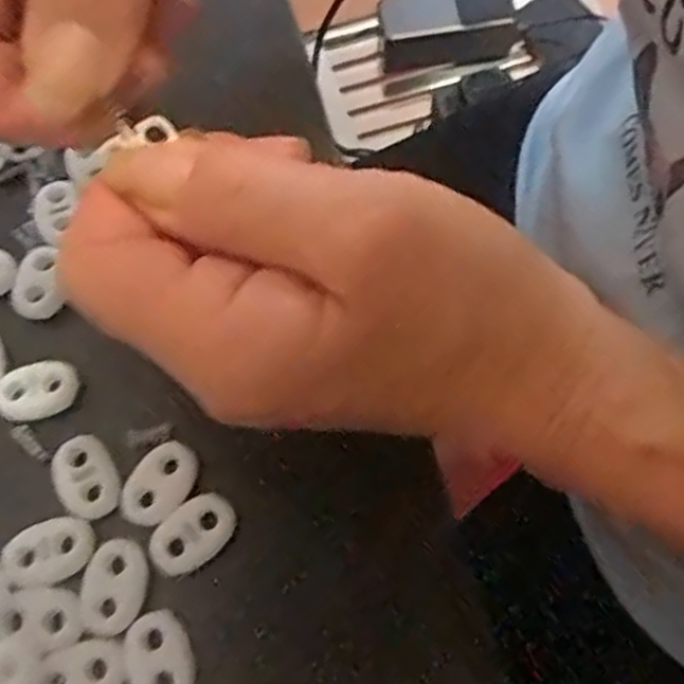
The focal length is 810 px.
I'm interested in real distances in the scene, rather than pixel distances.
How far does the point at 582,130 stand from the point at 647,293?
0.293 ft

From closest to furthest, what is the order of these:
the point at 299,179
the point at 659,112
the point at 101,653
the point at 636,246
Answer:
the point at 299,179 < the point at 101,653 < the point at 659,112 < the point at 636,246

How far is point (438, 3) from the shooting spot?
0.799 metres

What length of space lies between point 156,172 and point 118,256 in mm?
20

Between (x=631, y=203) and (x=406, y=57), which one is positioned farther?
(x=406, y=57)

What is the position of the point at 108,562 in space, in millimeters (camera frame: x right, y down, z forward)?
(-59, 56, 211)

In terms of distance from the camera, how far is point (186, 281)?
0.535ft

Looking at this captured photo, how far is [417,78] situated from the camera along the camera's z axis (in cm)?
77.6

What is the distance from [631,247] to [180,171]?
183 millimetres

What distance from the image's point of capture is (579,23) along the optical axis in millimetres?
765

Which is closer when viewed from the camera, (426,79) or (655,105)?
(655,105)

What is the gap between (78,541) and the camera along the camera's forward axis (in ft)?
0.701

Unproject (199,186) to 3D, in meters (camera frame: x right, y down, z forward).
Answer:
(-0.030, -0.032, 0.168)

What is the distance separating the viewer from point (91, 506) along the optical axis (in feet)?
0.706

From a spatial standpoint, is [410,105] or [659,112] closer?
[659,112]

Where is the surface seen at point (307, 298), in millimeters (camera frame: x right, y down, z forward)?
(-7, -9, 162)

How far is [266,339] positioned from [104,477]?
8.4 centimetres

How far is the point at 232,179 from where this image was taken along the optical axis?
0.167 metres

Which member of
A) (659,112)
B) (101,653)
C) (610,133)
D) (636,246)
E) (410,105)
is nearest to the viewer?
(101,653)

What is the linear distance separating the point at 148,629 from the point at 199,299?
92 millimetres

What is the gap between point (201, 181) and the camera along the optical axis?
0.168m

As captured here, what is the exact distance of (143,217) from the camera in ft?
0.579
